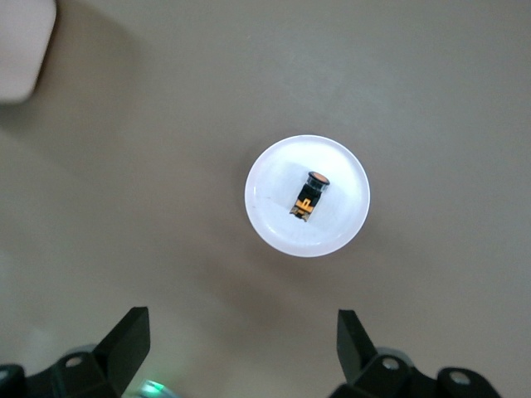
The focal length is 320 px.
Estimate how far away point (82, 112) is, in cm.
52.8
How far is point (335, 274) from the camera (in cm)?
51.5
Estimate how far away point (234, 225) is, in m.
0.526
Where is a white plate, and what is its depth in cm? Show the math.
Location: (277, 177)
Edge pixels: (245, 196), (369, 196)
Span in the image = 369 - 245 = 124 px
Physical span ≈ 18.6 cm
Depth = focal length * physical span / span in the image = 320 * 18.6 / 124 = 48.0 cm
